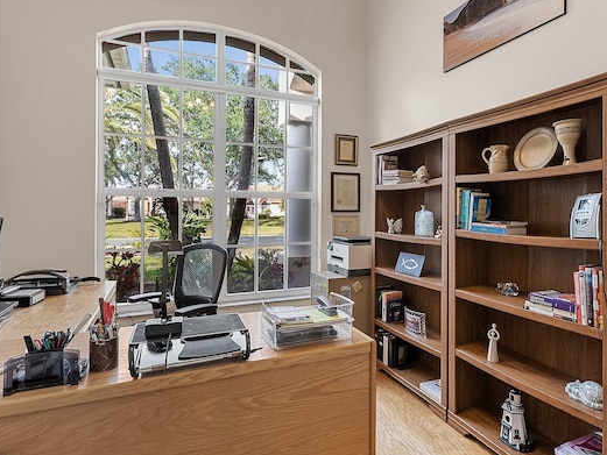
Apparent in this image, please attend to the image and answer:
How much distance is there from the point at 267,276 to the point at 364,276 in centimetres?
95

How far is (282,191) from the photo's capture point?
3.68 metres

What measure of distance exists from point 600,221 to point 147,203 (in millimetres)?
3119

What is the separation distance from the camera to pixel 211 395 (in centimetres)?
117

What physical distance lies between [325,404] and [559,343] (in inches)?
57.5

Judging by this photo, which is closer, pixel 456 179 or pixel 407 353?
pixel 456 179

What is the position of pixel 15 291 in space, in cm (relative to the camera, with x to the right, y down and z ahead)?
(-163, 36, 227)

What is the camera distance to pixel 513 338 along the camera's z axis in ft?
7.37

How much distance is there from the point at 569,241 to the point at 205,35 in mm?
3239

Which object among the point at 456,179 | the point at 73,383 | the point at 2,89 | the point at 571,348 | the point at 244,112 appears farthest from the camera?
the point at 244,112

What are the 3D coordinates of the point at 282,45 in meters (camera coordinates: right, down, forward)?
(-0.19, -1.72, 3.51)

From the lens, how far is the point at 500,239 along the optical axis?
6.50 feet

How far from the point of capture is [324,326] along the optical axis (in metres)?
1.37

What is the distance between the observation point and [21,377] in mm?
1042

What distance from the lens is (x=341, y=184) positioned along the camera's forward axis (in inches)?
147

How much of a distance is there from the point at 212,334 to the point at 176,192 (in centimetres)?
228

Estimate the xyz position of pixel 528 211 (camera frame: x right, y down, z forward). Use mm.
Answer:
(1321, -96, 2123)

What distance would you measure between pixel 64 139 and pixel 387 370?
10.1 feet

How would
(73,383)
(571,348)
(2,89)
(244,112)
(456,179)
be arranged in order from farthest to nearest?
(244,112) > (2,89) > (456,179) > (571,348) > (73,383)

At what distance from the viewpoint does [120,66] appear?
3151 mm

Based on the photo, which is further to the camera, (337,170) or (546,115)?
(337,170)

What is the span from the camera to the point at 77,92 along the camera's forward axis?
293 cm
